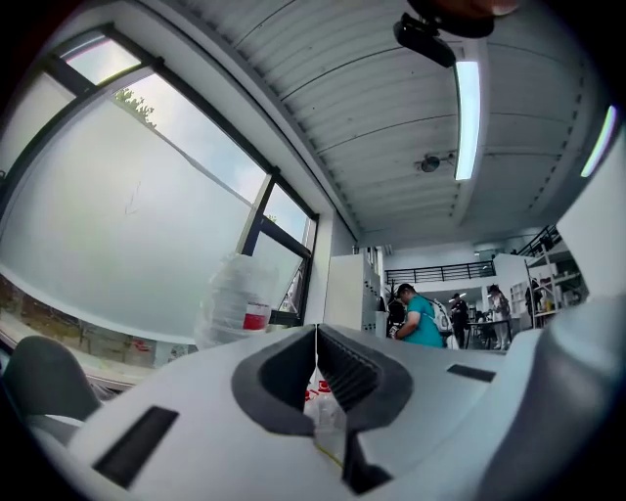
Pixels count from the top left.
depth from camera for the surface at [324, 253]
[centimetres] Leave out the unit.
170.2

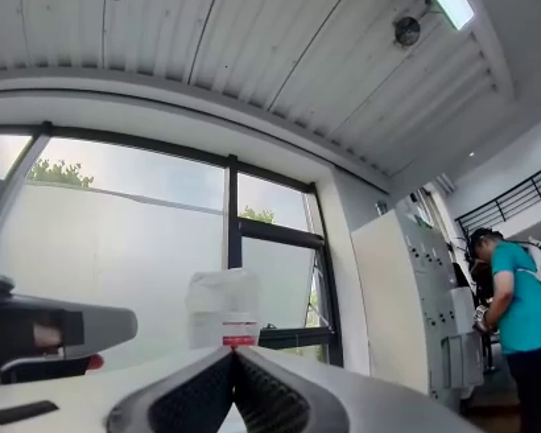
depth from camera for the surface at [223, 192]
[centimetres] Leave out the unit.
148.9

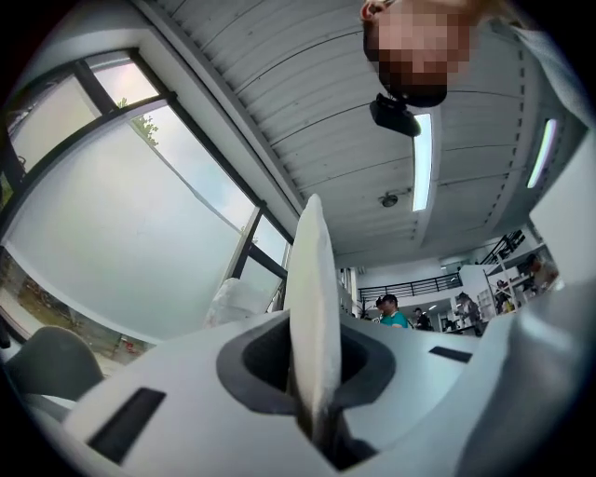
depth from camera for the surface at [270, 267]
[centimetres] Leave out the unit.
160.6

